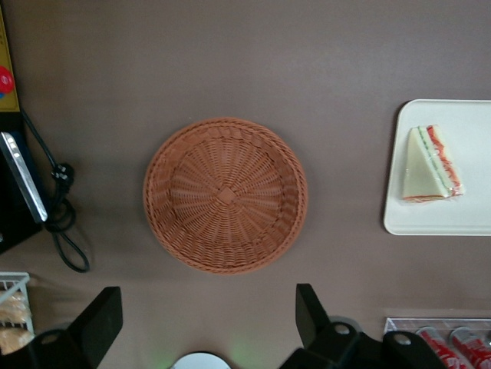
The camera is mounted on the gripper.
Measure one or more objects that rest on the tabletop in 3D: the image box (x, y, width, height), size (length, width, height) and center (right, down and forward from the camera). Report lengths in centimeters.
round wicker basket: [143, 118, 165, 156]; [28.9, 28.4, 5.9]; [-3.4, 2.6, 56.2] cm
black power cable: [21, 109, 69, 164]; [31.5, 8.0, 2.5]; [-36.1, 1.7, 57.7] cm

